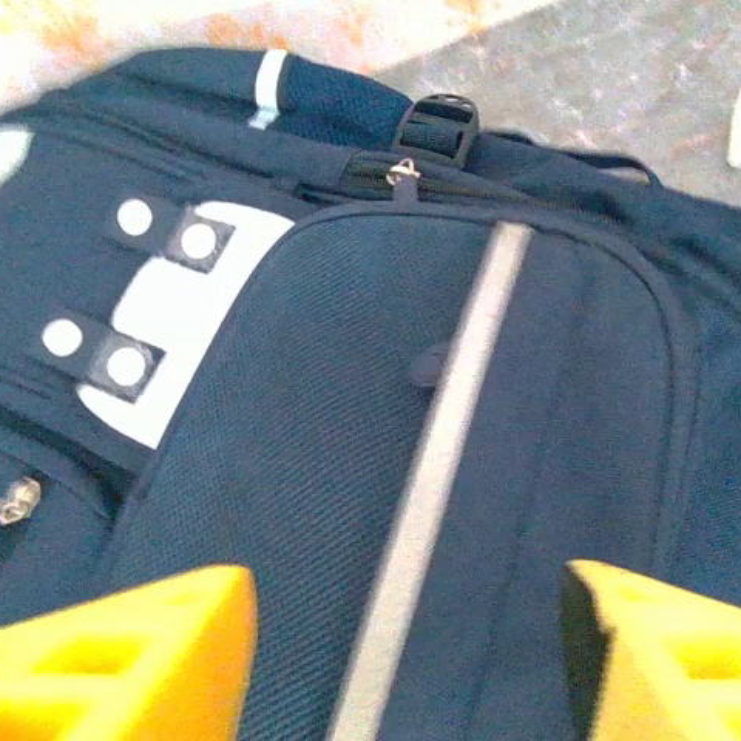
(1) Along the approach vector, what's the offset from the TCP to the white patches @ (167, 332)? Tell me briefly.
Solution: Roughly 0.160 m.
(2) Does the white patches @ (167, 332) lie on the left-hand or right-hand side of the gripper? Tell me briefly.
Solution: Left.
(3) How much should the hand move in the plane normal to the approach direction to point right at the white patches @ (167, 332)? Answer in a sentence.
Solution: It's 0.095 m left and 0.022 m down.
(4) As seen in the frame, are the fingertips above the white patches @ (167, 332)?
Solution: No.
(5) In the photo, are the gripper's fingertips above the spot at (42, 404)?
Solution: No.
